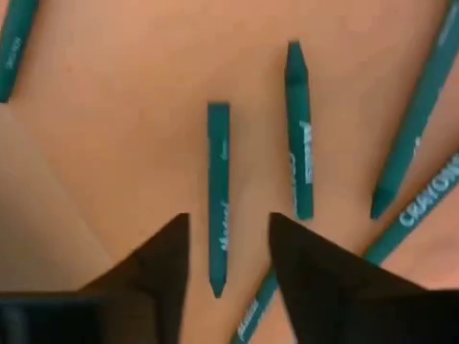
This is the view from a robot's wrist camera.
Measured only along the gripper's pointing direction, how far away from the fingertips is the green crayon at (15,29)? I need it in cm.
1.3 centimeters
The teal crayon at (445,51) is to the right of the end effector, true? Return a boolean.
True
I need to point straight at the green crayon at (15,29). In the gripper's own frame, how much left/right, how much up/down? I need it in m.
0.071 meters to the left and 0.066 meters up
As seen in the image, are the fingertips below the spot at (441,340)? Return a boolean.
False
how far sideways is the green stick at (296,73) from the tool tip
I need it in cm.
2.1 centimeters to the right
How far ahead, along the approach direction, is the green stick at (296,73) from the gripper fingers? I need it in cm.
1.1 centimeters
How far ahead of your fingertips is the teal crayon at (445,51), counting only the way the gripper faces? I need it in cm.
0.8 centimeters
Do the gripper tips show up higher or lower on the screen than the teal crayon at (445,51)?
Lower
